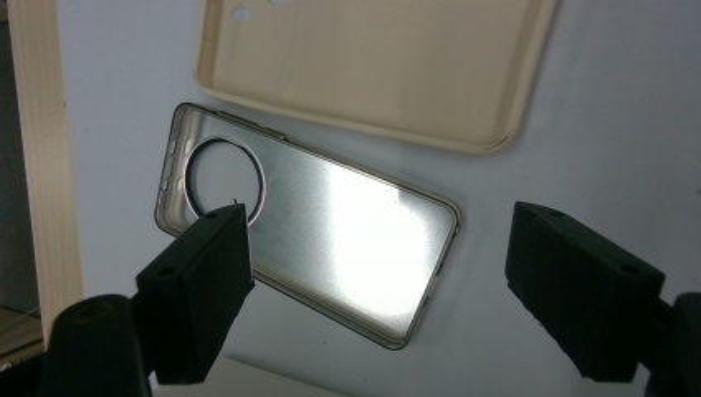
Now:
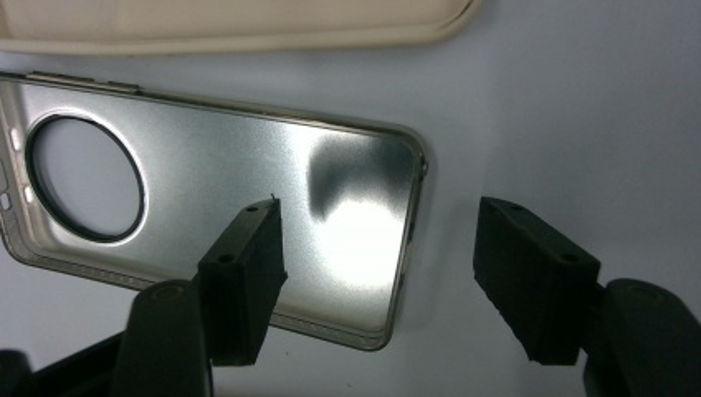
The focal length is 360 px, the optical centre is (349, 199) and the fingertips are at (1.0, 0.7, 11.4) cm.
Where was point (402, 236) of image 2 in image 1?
[433, 270]
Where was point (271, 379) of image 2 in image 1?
[306, 363]
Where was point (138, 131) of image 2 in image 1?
[272, 162]
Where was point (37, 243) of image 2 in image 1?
[171, 218]
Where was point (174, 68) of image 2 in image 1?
[311, 129]
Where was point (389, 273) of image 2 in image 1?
[417, 295]
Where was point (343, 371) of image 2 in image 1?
[364, 365]
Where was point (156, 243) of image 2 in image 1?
[256, 237]
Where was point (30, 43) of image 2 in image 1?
[223, 94]
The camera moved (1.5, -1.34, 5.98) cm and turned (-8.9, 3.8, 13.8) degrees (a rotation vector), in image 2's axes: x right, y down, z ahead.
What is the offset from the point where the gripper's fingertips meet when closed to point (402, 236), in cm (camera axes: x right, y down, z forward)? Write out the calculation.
Same point in image 1: (433, 270)
Lens distortion: small
With the camera's turn undone = (433, 270) rotated by (8.9, -3.8, -13.8) degrees = (415, 195)
Shift in y = 195 - 236 = -41 px
Pixels from centre = 195 - 199 = -4 px
Depth = (focal length * move down - pixels from centre * move ahead) / shift = (360 * (-1.34) - (-4) * 5.98) / (-41) = (-482.4 - (-23.92)) / (-41) = -458.48 / (-41) = 11.2 cm
Right of the camera = (x - centre x) * depth / focal length = (402 - 349) * 11.2 / 360 = 1.6 cm
Down from the camera = (y - centre y) * depth / focal length = (236 - 199) * 11.2 / 360 = 1.2 cm
Offset = (right, down, depth) - fingertips = (1.6, 1.2, 11.2) - (1.0, 0.7, 11.4) = (0.6, 0.5, -0.2) cm
Between the fingers? yes
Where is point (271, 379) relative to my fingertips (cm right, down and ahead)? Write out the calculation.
Same point in image 1: (306, 363)
Lens distortion: small
With the camera's turn undone = (306, 363) rotated by (8.9, -3.8, -13.8) degrees = (317, 309)
Shift in y = 309 - 379 = -70 px
Pixels from centre = 309 - 199 = 110 px
Depth = (focal length * move down - pixels from centre * move ahead) / shift = (360 * (-1.34) - 110 * 5.98) / (-70) = (-482.4 - 657.8) / (-70) = -1140.2 / (-70) = 16.3 cm
Right of the camera = (x - centre x) * depth / focal length = (271 - 349) * 16.3 / 360 = -3.5 cm
Down from the camera = (y - centre y) * depth / focal length = (379 - 199) * 16.3 / 360 = 8.2 cm
Offset = (right, down, depth) - fingertips = (-3.5, 8.2, 16.3) - (1.0, 0.7, 11.4) = (-4.5, 7.5, 4.9) cm
Between the fingers? no
